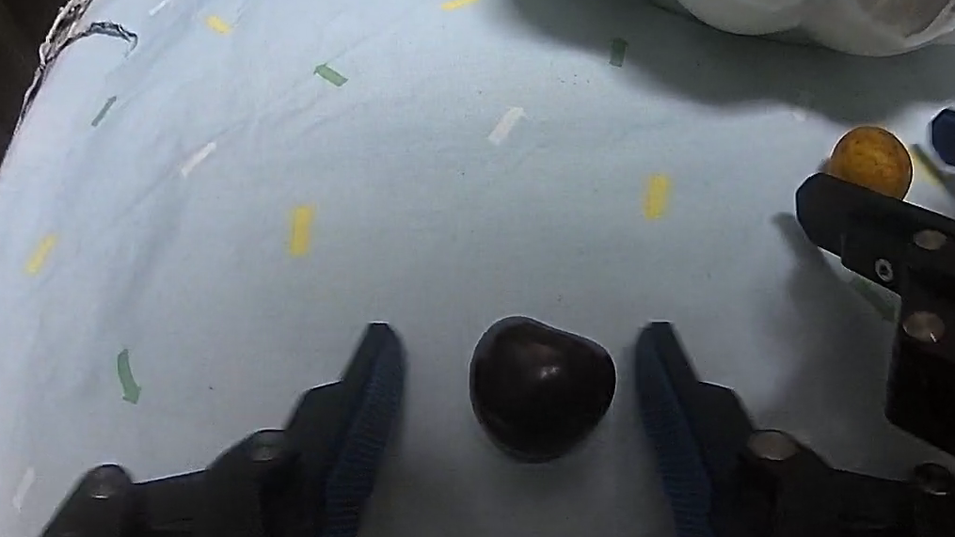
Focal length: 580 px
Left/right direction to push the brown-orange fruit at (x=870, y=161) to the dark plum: left.
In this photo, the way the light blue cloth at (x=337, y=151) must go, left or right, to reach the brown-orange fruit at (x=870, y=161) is right.
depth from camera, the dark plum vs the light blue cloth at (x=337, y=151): closer
